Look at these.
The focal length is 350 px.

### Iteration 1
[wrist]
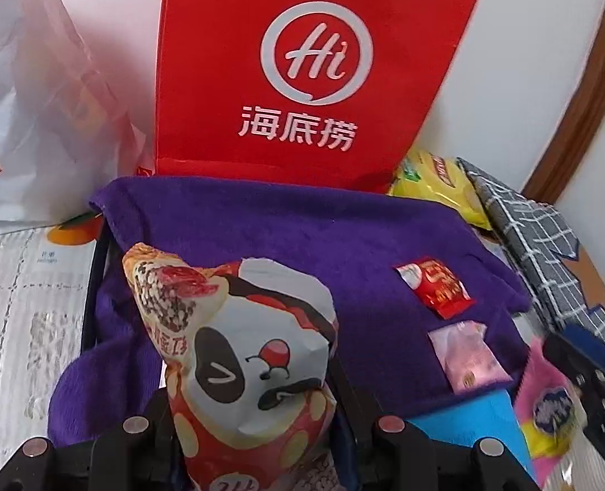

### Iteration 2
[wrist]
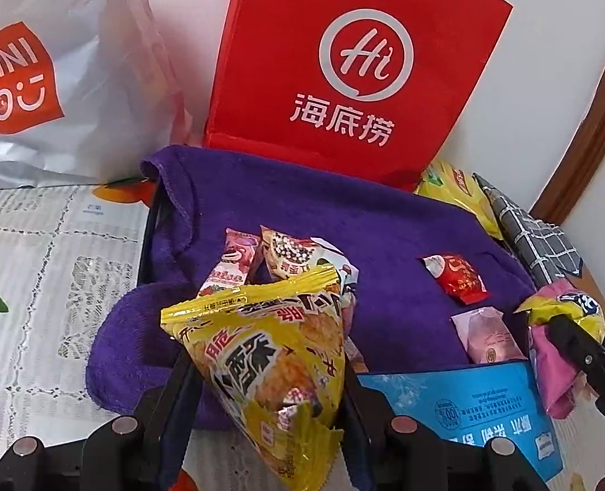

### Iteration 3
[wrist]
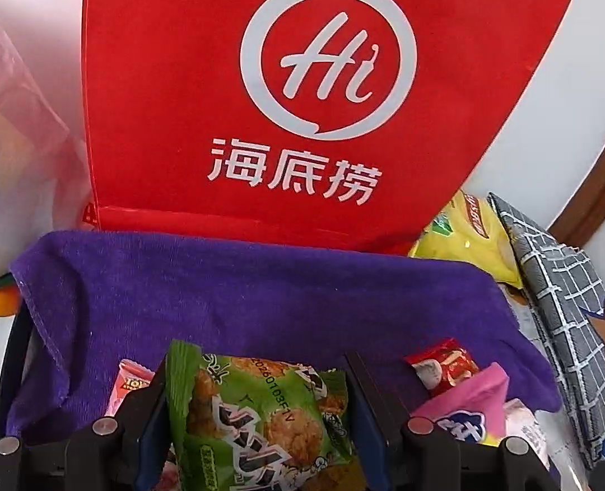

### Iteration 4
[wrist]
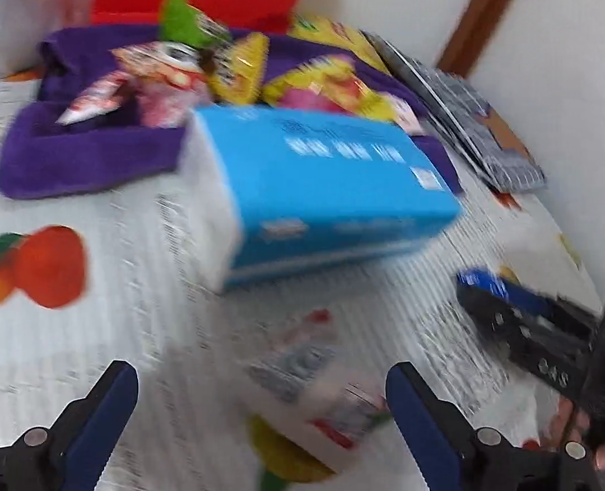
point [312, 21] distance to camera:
40.2 centimeters
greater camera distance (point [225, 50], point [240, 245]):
point [225, 50]
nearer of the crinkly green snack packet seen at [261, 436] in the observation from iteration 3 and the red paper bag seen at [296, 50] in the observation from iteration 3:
the crinkly green snack packet
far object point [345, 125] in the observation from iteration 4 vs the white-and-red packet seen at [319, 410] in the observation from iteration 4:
point [345, 125] in the observation from iteration 4
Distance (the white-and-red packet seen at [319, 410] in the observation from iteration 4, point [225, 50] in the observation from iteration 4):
25.5 centimeters
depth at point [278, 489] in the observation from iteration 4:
11.6 centimeters
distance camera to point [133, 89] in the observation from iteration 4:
20.6 centimeters
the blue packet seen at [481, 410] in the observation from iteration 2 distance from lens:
14.5 centimeters
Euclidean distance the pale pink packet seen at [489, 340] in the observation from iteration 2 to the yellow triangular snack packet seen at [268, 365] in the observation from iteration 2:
22.4 centimeters
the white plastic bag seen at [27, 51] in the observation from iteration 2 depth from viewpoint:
14.5 centimeters
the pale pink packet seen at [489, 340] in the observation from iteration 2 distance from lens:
23.7 centimeters
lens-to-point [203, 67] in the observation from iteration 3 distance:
13.2 centimeters
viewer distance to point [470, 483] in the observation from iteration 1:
6.0 centimeters
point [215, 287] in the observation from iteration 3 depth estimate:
20.5 centimeters
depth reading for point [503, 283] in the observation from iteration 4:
24.4 centimeters
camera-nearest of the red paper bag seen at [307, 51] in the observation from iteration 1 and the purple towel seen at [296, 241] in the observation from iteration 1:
the red paper bag
